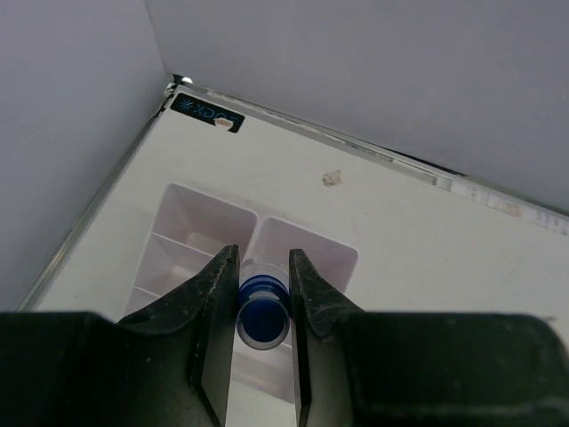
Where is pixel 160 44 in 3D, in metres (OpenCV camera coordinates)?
(-0.173, -0.253, 0.510)

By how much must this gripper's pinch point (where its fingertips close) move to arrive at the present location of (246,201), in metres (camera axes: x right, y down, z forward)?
(-0.037, -0.037, 0.324)

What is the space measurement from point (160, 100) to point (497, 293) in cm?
57.4

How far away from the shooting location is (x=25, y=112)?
344mm

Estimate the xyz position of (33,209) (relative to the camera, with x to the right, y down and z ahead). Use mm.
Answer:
(-284, -8, 402)

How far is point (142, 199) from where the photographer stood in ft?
1.52

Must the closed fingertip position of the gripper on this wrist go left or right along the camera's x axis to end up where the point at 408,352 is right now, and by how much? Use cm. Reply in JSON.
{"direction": "right", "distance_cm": 1.7}

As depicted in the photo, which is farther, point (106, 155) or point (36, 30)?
point (106, 155)

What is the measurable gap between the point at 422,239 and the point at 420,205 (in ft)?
0.16

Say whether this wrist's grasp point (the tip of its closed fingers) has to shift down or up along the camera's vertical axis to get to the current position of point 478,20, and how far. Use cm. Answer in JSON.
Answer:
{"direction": "up", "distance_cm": 20.5}

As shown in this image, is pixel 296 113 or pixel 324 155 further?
pixel 296 113

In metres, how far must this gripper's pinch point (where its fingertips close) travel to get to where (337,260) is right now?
0.20

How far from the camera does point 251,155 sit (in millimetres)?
500

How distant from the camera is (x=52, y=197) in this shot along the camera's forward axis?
424 millimetres

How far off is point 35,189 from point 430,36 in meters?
0.47

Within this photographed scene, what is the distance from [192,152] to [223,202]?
197mm

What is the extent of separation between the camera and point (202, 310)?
3.25 inches

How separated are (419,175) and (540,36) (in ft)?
0.74

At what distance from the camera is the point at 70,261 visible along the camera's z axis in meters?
0.43

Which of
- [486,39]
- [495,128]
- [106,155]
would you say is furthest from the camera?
[106,155]

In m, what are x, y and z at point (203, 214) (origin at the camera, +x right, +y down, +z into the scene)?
(-0.080, -0.002, 0.373)

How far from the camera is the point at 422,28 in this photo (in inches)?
14.02

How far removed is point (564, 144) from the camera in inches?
16.42

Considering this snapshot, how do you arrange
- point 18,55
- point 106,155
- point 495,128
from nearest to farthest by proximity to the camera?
point 18,55
point 495,128
point 106,155

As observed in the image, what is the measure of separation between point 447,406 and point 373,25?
418mm

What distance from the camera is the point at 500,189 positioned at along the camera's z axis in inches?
21.02
